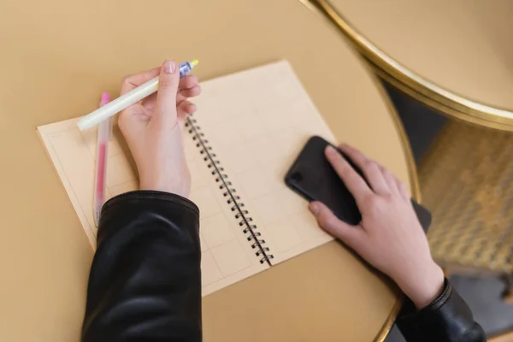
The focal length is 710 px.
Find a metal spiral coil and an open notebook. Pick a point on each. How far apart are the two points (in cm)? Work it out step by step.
Metal spiral coil: pixel (229, 192), depth ~ 72.4 cm
Open notebook: pixel (220, 172), depth ~ 73.4 cm
Gap in the image plane ~ 2.3 cm
Depth gap = 73.4 - 72.4 = 1.0 cm
Total distance = sqrt(gap in the image plane**2 + depth gap**2) = sqrt(2.3**2 + 1.0**2) = 2.5 cm
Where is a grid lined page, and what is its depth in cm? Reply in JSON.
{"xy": [123, 179], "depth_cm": 69.1}
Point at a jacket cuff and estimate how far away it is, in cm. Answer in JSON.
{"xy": [144, 210], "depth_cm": 64.3}
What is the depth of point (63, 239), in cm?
65.0
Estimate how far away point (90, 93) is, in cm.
72.5
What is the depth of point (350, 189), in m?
0.767
